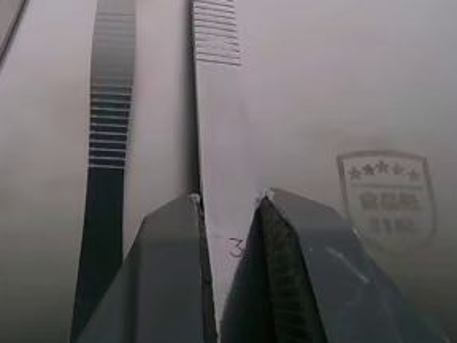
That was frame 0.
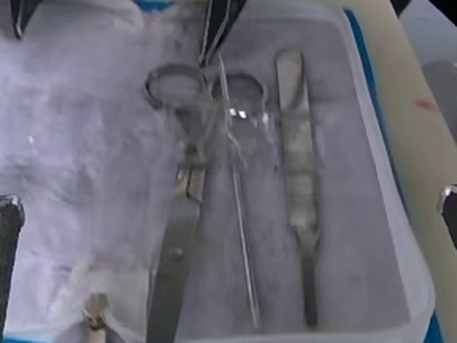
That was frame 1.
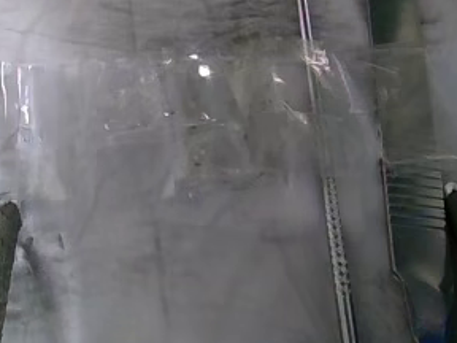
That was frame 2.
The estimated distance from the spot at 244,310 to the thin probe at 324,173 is 3 centimeters.
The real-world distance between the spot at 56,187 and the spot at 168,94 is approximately 3 centimeters.
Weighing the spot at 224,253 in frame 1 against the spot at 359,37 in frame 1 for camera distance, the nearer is the spot at 224,253 in frame 1.
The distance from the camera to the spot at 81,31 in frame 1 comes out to 25 centimeters.
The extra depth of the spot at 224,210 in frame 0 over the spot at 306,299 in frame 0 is 3 centimeters.
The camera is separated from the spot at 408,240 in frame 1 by 19 centimeters.
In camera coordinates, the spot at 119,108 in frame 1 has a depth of 22 centimeters.
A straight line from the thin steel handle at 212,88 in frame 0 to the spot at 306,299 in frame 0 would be 6 centimeters long.
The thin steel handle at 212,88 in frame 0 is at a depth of 12 centimeters.
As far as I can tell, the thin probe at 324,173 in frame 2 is 11 centimeters from the camera.
